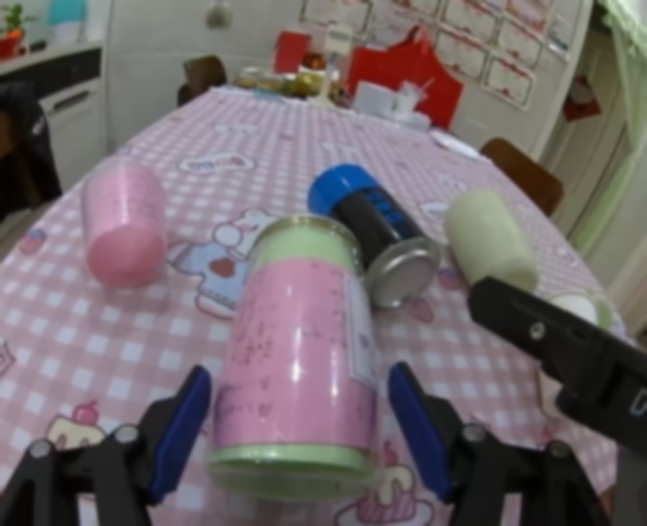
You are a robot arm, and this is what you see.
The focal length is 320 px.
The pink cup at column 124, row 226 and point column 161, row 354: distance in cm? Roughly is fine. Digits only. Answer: 8
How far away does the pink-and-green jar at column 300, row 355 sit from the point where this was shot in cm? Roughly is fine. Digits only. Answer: 11
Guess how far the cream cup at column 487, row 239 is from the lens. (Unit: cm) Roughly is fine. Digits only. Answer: 25
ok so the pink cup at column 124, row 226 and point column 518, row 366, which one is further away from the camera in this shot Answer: point column 518, row 366
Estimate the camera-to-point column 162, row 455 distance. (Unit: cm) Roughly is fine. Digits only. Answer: 6
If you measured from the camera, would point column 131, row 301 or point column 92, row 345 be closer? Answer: point column 92, row 345
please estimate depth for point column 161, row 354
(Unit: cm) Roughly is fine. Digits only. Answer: 16
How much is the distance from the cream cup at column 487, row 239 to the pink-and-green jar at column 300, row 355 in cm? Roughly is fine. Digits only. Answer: 22
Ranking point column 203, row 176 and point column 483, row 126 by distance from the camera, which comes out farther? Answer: point column 483, row 126
